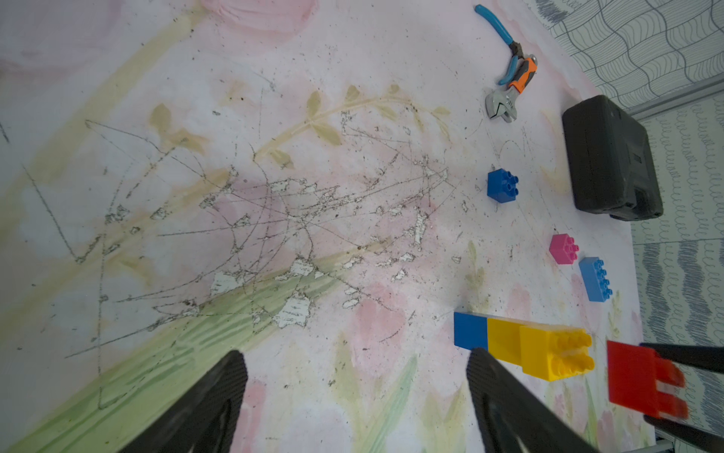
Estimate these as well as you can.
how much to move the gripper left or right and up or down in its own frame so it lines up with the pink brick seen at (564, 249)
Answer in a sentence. In the gripper's frame, pointing the fingers straight at the pink brick seen at (564, 249) calls for a shift of 31.0 cm right and 11.9 cm down.
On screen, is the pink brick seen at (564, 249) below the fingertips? No.
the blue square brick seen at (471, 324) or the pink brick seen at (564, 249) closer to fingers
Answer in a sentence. Of the pink brick seen at (564, 249) and the blue square brick seen at (471, 324), the fingertips are closer to the blue square brick.
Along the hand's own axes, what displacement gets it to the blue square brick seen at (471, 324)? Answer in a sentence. Measured from the fingertips in gripper coordinates, the blue square brick seen at (471, 324) lies 11.4 cm right, 11.3 cm down and 11.9 cm forward.
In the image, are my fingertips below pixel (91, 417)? No.
